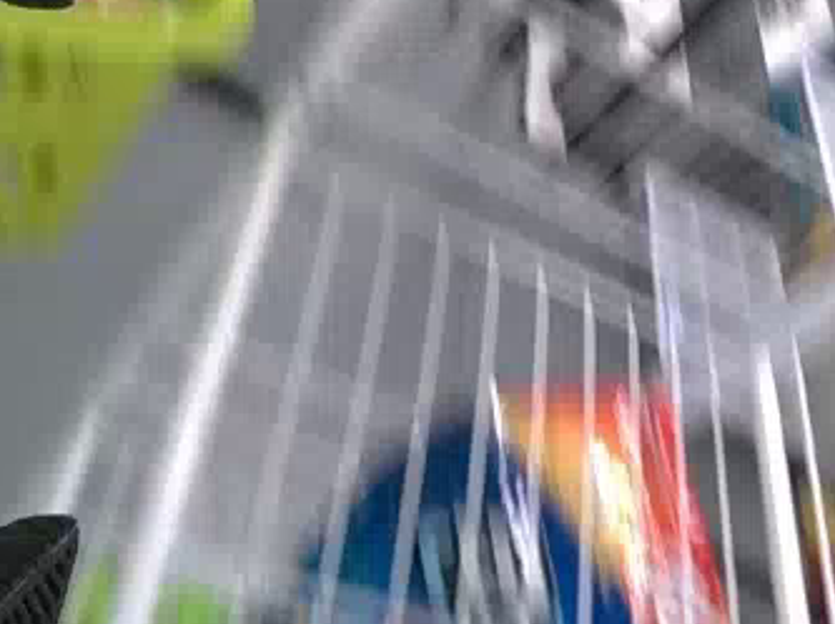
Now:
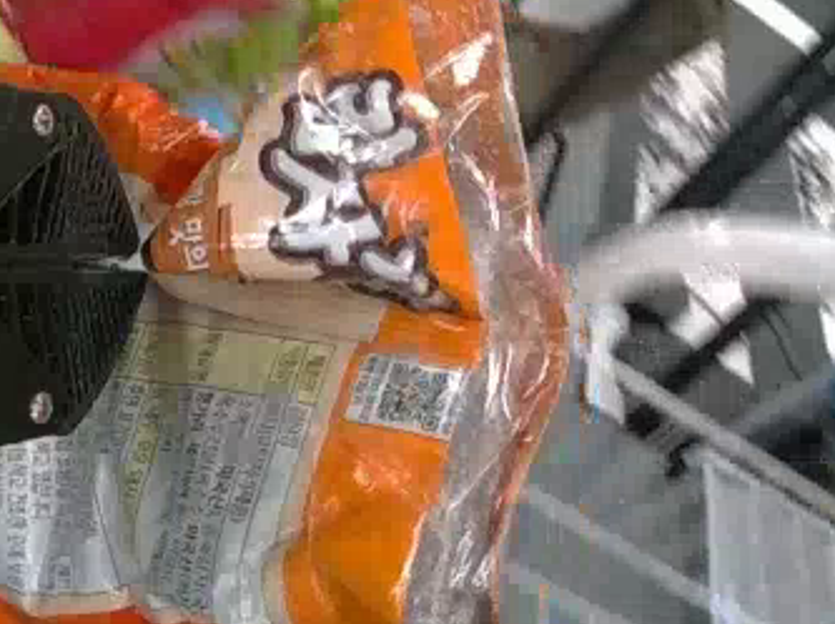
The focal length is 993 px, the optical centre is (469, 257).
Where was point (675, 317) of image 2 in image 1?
[614, 39]
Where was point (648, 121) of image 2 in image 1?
out of view
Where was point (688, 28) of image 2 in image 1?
out of view
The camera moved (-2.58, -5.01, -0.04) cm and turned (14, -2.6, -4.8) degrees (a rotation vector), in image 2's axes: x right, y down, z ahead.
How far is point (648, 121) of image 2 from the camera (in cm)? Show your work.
In image 1: out of view, so can't triangulate
Estimated depth ≈ 327.3 cm
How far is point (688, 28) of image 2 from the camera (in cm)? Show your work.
In image 1: out of view, so can't triangulate
Estimated depth ≈ 181.0 cm
